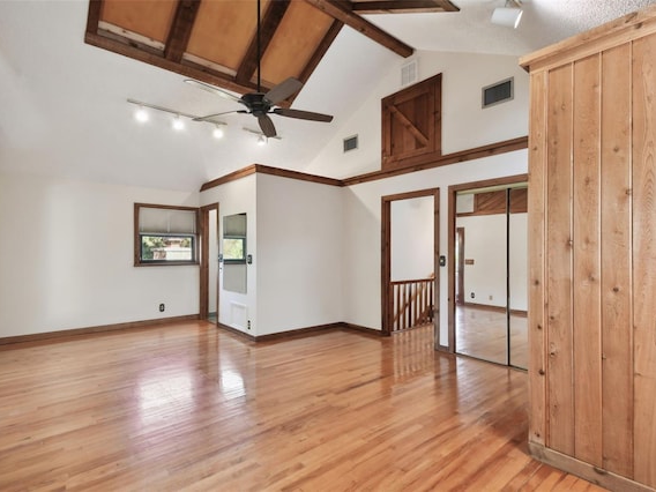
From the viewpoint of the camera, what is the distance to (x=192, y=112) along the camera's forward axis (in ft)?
16.9

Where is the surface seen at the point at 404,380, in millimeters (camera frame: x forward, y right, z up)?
(3717, 794, -1389)

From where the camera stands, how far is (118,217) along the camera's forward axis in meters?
6.02

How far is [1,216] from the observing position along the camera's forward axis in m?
5.07

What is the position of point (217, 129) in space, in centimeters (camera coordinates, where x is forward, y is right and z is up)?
(543, -166, 175)

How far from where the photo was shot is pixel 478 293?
5.15 meters

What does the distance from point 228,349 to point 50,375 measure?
6.24 ft

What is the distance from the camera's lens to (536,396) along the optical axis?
2342mm

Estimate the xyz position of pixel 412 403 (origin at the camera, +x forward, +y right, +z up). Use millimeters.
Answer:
(3154, 744, -1381)

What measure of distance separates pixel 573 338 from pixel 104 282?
20.7ft

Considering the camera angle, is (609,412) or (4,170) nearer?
(609,412)

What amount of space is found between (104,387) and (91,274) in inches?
114

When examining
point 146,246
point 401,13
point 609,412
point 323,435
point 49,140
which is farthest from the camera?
point 146,246

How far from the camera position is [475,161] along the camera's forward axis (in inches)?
177

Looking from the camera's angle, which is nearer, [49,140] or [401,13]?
[401,13]

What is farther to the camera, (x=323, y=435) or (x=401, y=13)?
(x=401, y=13)

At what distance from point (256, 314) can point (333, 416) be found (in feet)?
8.42

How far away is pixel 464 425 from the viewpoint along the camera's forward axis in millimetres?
2757

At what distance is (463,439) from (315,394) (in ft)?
4.39

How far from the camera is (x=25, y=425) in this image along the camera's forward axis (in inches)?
109

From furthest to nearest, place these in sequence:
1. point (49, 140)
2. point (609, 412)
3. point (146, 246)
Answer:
1. point (146, 246)
2. point (49, 140)
3. point (609, 412)

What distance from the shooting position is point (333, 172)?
6663 mm

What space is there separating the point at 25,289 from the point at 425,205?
22.7 feet
